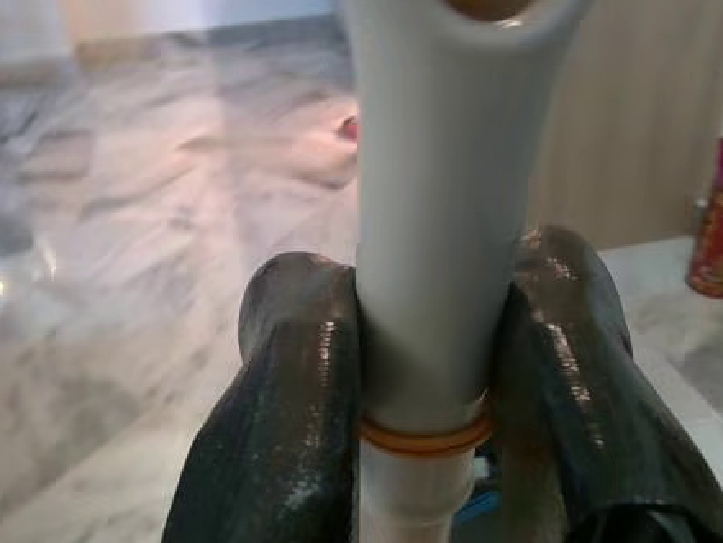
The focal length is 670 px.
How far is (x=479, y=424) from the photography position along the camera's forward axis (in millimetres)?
96

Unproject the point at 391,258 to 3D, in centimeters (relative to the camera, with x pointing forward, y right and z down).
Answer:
(7.7, 0.3, -0.2)

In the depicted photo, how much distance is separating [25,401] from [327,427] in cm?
123.0

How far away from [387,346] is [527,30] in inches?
1.64

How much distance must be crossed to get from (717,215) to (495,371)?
1254mm

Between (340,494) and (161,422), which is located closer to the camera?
(340,494)

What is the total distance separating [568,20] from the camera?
6.2cm

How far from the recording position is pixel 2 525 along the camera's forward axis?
950mm

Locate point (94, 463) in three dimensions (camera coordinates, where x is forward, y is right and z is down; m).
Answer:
(1.027, -0.406, 0.292)

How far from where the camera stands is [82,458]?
40.71 inches

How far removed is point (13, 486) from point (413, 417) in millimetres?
1089

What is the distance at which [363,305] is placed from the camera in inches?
3.34

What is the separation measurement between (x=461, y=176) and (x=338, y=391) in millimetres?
25

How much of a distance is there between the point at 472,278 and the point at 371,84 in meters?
0.025

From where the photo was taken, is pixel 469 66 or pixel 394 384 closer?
pixel 469 66

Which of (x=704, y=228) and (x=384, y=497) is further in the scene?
(x=704, y=228)

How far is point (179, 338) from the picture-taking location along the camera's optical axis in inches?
48.94

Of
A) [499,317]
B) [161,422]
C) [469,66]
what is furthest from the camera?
[161,422]

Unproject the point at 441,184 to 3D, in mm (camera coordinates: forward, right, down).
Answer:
(69, 8, -9)

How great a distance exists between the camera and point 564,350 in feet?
0.231

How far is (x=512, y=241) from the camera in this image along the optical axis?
7.8 centimetres

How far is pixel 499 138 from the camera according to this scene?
6.6 centimetres

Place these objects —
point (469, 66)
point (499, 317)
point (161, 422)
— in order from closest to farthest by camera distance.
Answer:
point (469, 66), point (499, 317), point (161, 422)
